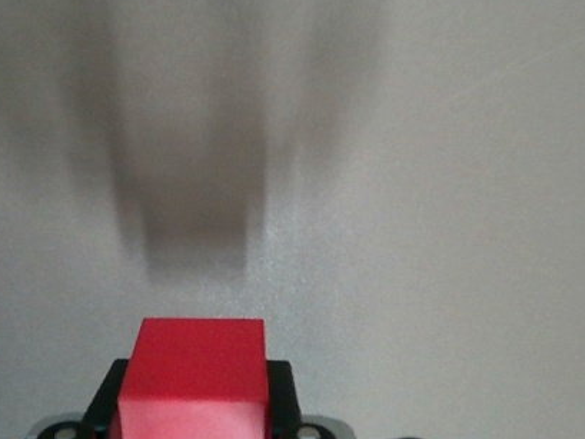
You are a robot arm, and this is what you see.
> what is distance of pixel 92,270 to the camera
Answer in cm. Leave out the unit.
20
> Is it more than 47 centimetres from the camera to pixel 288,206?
Nope
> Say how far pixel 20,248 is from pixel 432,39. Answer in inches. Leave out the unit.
6
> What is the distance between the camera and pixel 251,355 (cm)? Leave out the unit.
14
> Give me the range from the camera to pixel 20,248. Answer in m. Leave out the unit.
0.19
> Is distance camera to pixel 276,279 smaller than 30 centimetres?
Yep
